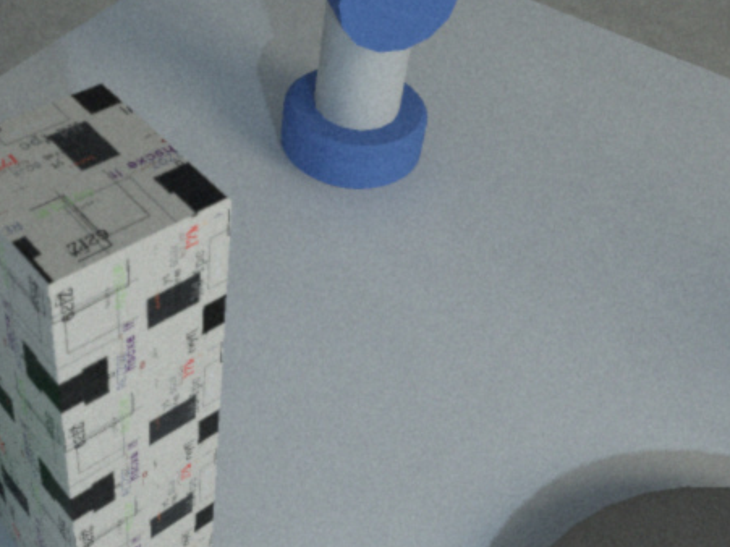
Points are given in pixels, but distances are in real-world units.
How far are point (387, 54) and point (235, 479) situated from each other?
10.21 inches

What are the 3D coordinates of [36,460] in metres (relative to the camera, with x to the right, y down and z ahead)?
(-0.119, 0.068, 0.395)

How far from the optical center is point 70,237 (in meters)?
0.319

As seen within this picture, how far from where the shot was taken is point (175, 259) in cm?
33.9

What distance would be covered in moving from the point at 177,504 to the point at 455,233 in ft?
0.929

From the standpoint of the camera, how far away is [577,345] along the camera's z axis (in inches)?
24.16

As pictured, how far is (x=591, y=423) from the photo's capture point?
57.7 cm

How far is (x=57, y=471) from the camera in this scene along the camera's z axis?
38.0 cm

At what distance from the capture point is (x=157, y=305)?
0.347 meters

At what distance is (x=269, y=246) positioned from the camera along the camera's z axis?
63.6cm

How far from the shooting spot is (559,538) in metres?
0.527

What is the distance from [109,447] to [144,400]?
2.1 cm

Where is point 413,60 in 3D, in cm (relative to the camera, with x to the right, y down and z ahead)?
(3.5, -15.3, 78.5)

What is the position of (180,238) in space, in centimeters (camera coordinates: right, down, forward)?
(-5.7, -1.1, 33.4)

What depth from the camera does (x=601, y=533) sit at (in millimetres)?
513
